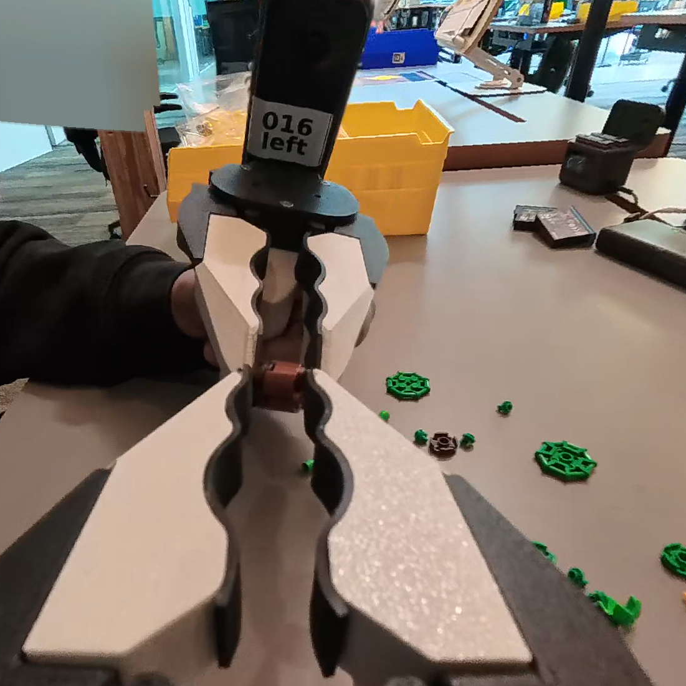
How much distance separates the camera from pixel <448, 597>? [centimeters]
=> Approximately 6.9 centimeters.
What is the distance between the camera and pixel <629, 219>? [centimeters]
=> Approximately 58.6 centimeters.
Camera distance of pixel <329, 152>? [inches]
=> Approximately 10.7 inches.
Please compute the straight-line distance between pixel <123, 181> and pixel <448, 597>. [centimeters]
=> Approximately 208.2 centimeters.
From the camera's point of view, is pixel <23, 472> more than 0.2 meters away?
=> Yes.
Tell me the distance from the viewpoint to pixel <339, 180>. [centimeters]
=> Approximately 54.9 centimeters.
